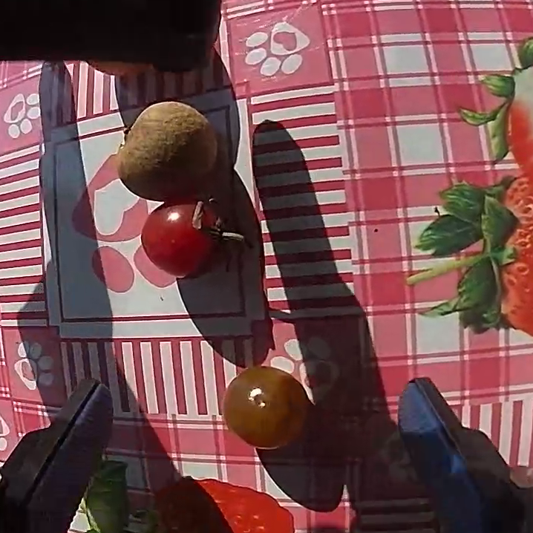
How far off is the small amber cherry tomato from whoever took this picture? Measure in inches. Answer: About 4 inches.
Tell me the width of the small amber cherry tomato in the real world. Measure in inches. Answer: About 1 inch.
